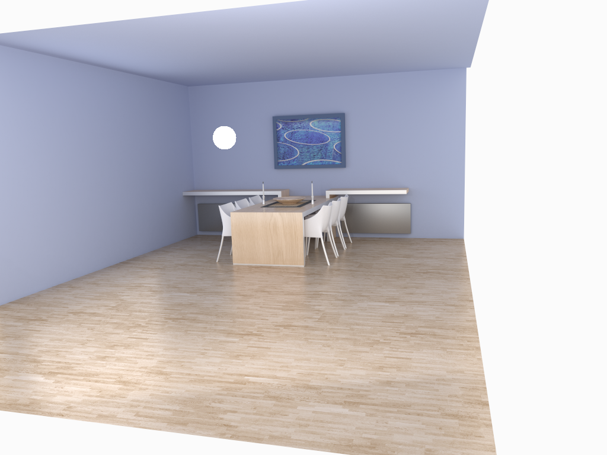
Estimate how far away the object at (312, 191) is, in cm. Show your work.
Edge pixels: (312, 181), (312, 204)
Physical size ≈ 33.7 cm
Apparent size = 204 - 181 = 23 px
Focal length ≈ 530 px
Depth = focal length * physical size / apparent size = 530 * 33.7 / 23 = 776.6 cm
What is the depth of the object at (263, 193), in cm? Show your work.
Edge pixels: (263, 182), (263, 205)
Physical size ≈ 34.8 cm
Apparent size = 205 - 182 = 23 px
Depth = focal length * physical size / apparent size = 530 * 34.8 / 23 = 801.9 cm
